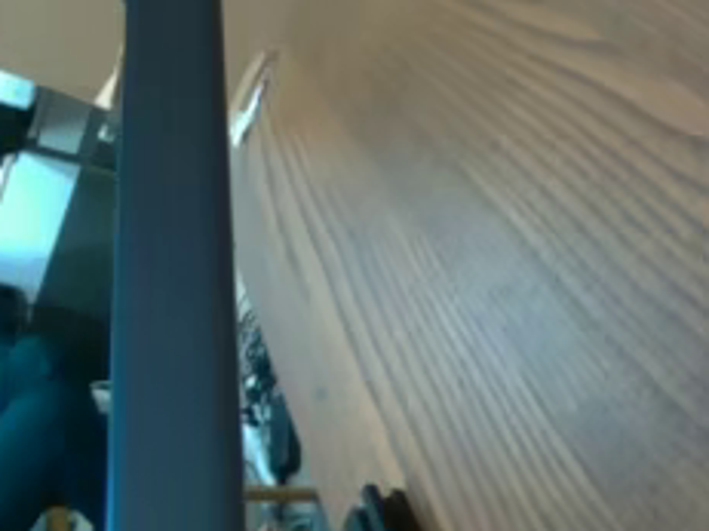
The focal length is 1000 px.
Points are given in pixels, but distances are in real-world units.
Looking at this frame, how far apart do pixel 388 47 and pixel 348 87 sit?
0.050 m

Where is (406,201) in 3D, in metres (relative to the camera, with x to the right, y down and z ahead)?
(0.024, -0.032, 0.517)

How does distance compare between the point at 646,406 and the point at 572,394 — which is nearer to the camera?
the point at 646,406

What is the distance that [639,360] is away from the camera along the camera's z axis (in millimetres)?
345

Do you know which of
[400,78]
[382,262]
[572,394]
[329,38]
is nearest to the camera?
[572,394]

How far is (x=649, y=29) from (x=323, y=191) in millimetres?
263

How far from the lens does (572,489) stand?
1.170 feet

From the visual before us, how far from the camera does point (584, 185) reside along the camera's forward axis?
394 mm

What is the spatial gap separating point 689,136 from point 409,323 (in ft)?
0.560

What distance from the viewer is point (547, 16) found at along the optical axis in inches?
17.53

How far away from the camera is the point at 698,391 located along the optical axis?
32.1cm

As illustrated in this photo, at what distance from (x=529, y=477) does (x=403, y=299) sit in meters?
0.137

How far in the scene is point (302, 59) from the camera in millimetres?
702

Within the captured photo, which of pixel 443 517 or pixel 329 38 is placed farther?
pixel 329 38

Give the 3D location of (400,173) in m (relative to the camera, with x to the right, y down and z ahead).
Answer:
(0.022, -0.048, 0.531)

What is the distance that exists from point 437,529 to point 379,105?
25.4cm

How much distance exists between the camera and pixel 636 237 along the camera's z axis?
36.2 centimetres

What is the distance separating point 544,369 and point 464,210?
104mm

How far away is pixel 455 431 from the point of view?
0.427 meters

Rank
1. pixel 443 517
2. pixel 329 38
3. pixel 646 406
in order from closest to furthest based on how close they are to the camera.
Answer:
pixel 646 406 < pixel 443 517 < pixel 329 38

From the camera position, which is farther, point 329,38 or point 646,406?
point 329,38

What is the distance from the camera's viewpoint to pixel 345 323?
21.34 inches

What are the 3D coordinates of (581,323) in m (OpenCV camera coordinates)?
(0.080, 0.021, 0.376)
